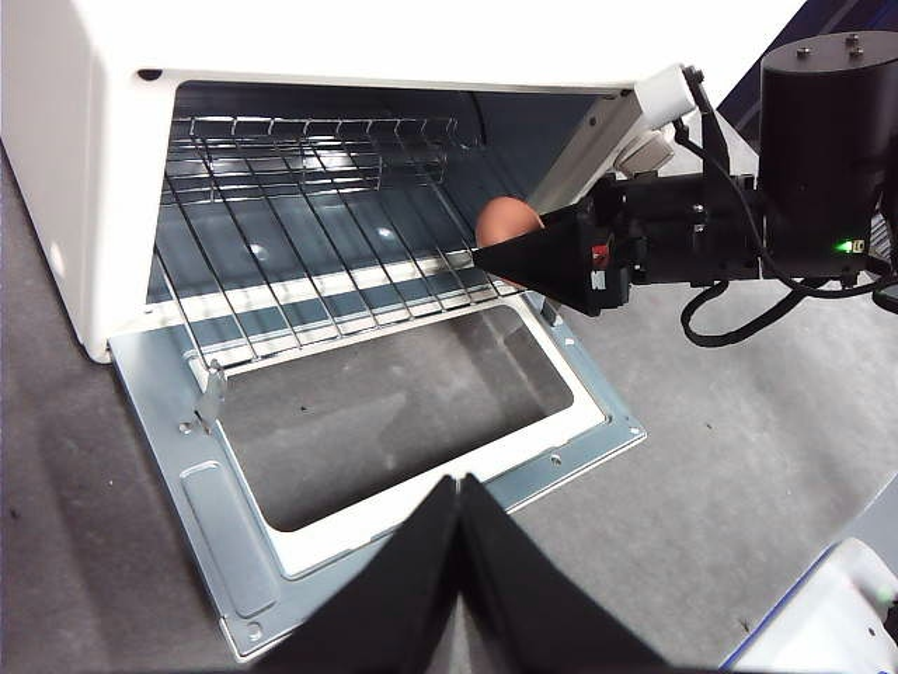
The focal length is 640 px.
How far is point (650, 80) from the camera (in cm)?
35.1
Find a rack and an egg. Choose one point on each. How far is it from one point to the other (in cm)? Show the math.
Rack: pixel (310, 232), depth: about 43.3 cm
Egg: pixel (507, 218), depth: about 39.2 cm
Difference across the image: about 13.0 cm
Depth difference = 43.3 - 39.2 = 4.1 cm
Straight-line distance = sqrt(difference across the image^2 + depth difference^2) = sqrt(13.0^2 + 4.1^2) = 13.6 cm
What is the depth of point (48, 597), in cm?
27.4
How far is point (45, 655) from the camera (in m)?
0.26
